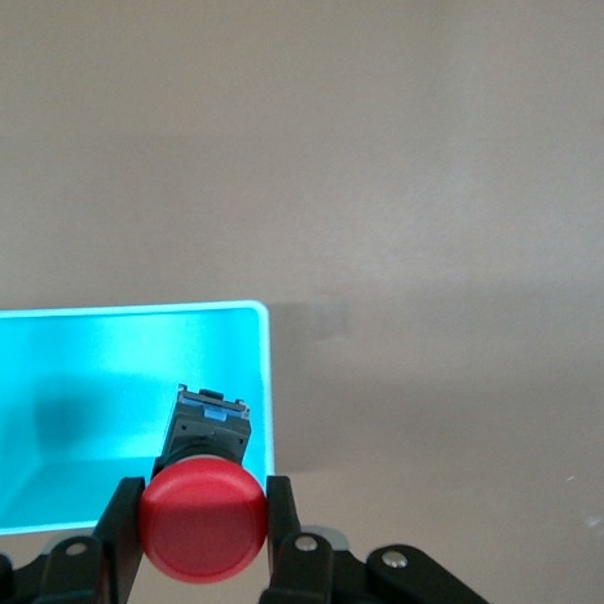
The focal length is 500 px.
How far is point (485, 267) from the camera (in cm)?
32.8
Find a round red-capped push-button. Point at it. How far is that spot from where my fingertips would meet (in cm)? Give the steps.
Where the fingertips would meet: at (205, 505), depth ≈ 16.4 cm
Round red-capped push-button: at (202, 511), depth ≈ 13.9 cm
Forward = object depth − fingertip depth = 13.9 − 16.4 = -2.5 cm
Right of the fingertips ≈ 0.1 cm
Down from the fingertips ≈ -0.8 cm
Straight-line distance = √(forward² + right² + down²) = √((-2.5)² + 0.1² + (-0.8)²) = 2.6 cm
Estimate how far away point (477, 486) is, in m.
0.341
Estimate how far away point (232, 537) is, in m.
0.140
